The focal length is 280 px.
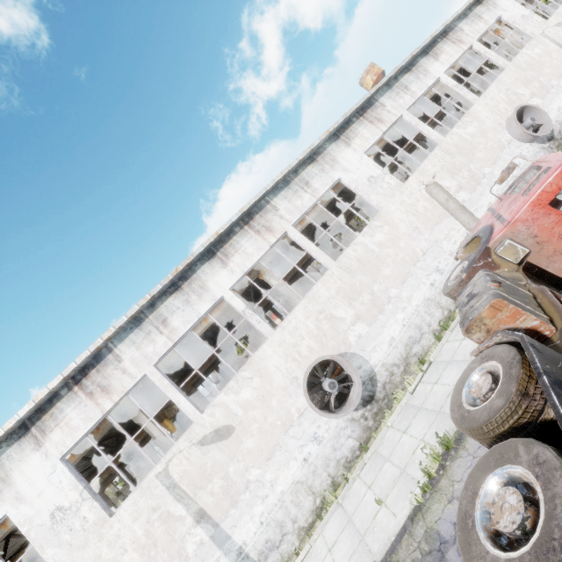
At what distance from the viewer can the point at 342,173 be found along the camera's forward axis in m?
14.0

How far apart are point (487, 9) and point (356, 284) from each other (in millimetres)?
22105

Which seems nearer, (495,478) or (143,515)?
(495,478)

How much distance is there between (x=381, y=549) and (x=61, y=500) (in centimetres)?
1005

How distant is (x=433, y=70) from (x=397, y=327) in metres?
15.8

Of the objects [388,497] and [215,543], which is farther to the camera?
[215,543]

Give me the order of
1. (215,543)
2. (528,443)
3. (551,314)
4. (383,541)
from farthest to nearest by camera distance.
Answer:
(215,543), (383,541), (551,314), (528,443)

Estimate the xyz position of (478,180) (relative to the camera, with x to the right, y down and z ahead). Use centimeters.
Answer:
(1023, -522, 1459)

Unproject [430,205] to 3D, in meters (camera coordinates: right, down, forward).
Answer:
(7.40, -3.71, 13.88)

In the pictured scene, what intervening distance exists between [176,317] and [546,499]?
36.4ft

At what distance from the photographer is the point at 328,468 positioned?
33.5ft

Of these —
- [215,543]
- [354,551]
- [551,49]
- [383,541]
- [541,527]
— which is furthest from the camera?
[551,49]

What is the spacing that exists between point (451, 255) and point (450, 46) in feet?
46.6

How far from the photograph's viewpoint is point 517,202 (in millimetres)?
5969

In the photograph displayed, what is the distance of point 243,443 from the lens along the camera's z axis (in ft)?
33.5

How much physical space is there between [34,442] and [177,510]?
548cm

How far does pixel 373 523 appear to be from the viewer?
24.5ft

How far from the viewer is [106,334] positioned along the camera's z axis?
10500mm

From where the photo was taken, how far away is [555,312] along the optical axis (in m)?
4.20

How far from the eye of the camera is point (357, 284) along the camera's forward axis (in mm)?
12359

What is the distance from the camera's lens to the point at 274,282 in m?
15.1

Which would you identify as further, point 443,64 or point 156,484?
point 443,64

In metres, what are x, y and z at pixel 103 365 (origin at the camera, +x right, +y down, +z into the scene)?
(-6.69, 3.19, 10.57)
